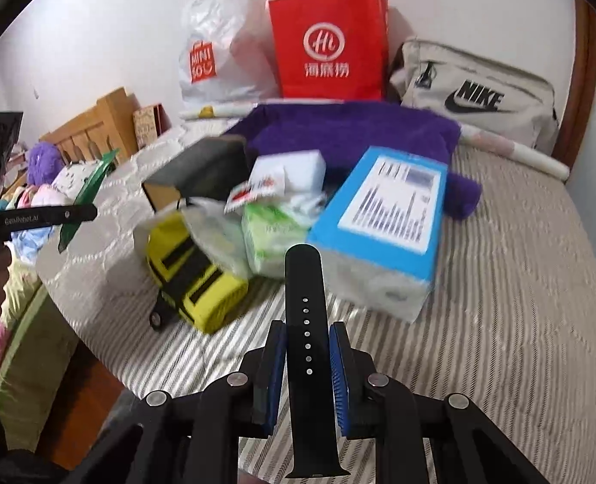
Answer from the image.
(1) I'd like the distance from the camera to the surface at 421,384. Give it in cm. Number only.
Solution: 15.3
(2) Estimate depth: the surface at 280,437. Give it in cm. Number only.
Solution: 13.9
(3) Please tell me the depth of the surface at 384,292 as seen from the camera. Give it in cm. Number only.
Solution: 17.3
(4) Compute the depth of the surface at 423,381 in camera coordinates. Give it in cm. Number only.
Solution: 15.4
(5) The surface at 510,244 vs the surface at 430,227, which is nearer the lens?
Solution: surface at 430,227
